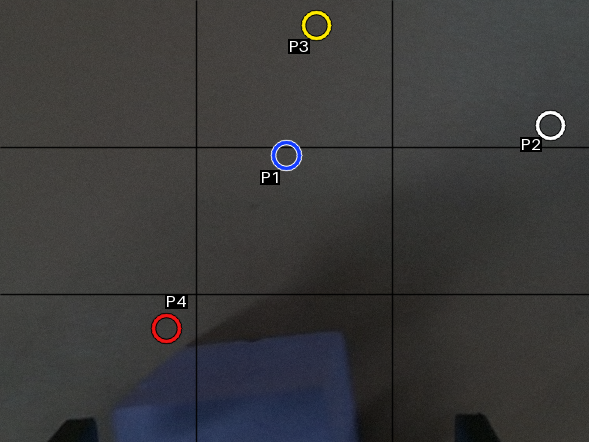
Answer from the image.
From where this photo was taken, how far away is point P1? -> Maybe 8.5 inches.
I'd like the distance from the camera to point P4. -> I'd estimate 9.0 inches.
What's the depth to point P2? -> That's 8.0 inches.
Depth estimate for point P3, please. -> 8.3 inches.
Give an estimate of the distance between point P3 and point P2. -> That's roughly 3.5 inches.
